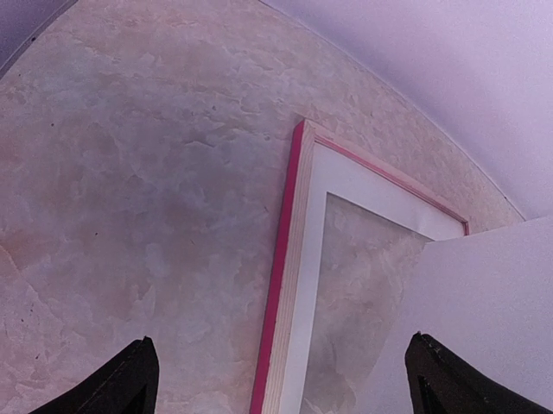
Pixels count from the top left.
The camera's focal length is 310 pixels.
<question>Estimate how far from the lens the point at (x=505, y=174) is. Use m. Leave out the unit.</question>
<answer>0.58</answer>
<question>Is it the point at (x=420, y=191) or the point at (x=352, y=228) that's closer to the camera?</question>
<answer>point at (x=352, y=228)</answer>
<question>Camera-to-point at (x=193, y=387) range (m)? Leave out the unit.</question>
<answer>0.19</answer>
